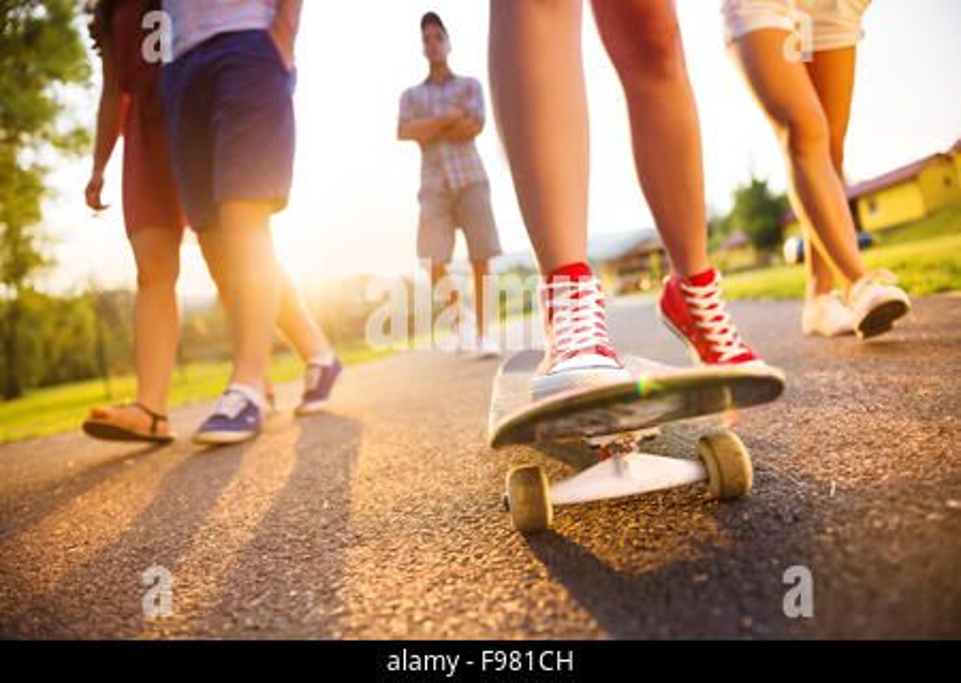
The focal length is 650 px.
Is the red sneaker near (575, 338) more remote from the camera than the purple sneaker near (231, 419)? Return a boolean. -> False
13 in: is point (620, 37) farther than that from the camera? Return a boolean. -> True
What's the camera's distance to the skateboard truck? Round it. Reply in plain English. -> 20 in or so.
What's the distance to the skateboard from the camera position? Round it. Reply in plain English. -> About 21 in.
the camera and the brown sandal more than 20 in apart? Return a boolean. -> True
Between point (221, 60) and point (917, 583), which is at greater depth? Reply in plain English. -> The farther one is point (221, 60).
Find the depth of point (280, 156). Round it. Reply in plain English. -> It's roughly 47 in from the lens.
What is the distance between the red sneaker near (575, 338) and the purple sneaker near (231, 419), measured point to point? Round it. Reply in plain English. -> About 31 in apart.
